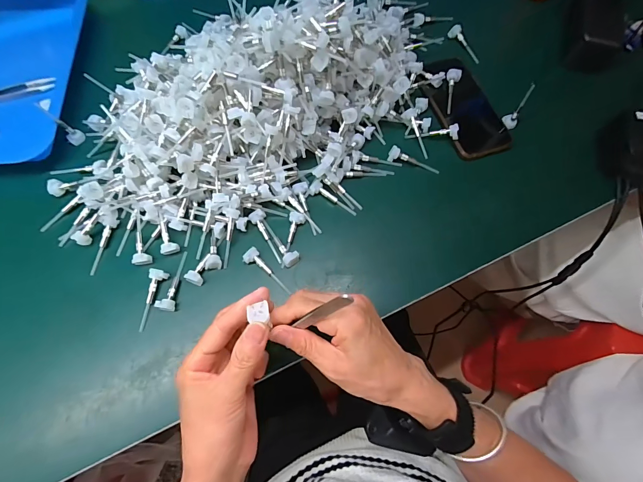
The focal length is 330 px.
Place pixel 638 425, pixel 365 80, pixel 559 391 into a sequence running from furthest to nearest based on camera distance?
pixel 559 391 > pixel 638 425 > pixel 365 80

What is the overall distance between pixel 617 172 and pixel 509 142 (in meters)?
0.13

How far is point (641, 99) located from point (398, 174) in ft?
1.14

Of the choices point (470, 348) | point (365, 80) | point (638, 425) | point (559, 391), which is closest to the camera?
point (365, 80)

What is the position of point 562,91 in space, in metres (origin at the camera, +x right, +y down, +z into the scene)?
(0.349, -0.216, 0.483)

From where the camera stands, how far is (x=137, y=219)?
1.234ft

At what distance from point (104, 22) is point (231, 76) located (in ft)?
1.11

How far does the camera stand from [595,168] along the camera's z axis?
17.06 inches

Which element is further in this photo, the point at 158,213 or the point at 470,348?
the point at 470,348

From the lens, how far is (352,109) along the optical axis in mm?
398

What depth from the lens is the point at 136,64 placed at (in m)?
0.40

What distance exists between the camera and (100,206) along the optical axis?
377 millimetres

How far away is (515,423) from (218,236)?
2.160 feet

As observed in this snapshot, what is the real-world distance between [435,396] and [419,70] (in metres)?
0.40

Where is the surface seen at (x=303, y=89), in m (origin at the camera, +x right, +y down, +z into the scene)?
(-0.021, -0.175, 0.385)

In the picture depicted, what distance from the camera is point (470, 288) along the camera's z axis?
882 millimetres

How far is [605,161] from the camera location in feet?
1.38

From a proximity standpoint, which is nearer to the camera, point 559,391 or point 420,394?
point 420,394

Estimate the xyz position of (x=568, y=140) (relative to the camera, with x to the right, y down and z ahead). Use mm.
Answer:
(341, -138, 460)

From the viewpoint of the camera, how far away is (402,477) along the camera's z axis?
1.136 feet

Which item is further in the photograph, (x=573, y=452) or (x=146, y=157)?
(x=573, y=452)

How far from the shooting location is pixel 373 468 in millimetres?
359

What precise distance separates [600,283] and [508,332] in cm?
34.6
